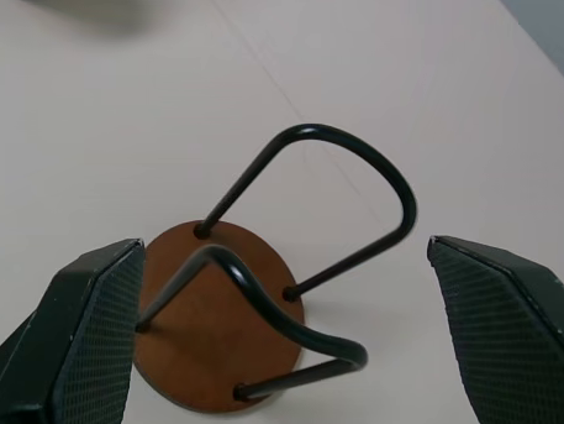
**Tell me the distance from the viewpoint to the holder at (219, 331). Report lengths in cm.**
23.2 cm

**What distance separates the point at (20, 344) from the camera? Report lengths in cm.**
6.3 cm

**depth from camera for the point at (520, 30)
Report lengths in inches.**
22.7 in

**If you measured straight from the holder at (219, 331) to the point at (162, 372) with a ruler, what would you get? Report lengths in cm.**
3.3 cm

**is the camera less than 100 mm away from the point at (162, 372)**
No

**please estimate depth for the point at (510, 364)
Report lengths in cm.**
7.9 cm

